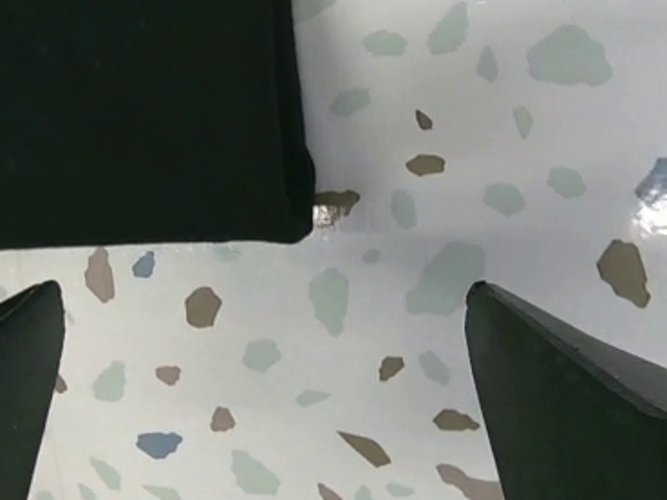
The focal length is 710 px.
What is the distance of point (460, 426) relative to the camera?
22.2cm

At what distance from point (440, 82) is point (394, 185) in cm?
3.1

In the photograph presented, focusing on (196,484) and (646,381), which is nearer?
(646,381)

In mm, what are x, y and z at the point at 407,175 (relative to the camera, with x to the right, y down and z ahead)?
(20, -21, 201)

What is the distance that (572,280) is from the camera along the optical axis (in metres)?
0.199

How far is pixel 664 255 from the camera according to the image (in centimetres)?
19.0

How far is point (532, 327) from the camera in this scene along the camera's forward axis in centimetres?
11.9

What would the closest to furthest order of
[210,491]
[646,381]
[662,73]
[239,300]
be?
[646,381] → [662,73] → [239,300] → [210,491]

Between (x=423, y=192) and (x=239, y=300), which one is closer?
(x=423, y=192)

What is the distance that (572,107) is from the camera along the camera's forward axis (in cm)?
18.4

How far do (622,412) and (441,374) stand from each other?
0.432 ft

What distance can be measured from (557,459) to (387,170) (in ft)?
0.361

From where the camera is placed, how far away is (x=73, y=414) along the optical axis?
0.265 meters

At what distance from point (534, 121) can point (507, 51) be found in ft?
0.064

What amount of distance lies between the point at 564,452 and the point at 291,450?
5.93 inches

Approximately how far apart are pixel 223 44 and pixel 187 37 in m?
0.011

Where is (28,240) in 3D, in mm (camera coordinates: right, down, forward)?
(-102, -3, 228)

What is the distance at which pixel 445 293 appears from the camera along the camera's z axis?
20.9 cm

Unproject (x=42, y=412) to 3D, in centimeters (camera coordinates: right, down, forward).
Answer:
(-5.5, 3.1, 13.2)

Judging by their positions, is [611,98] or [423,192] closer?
[611,98]

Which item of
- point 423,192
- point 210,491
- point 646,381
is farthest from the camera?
point 210,491

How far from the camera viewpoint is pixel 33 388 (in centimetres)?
12.7

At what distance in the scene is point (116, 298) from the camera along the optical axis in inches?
9.54
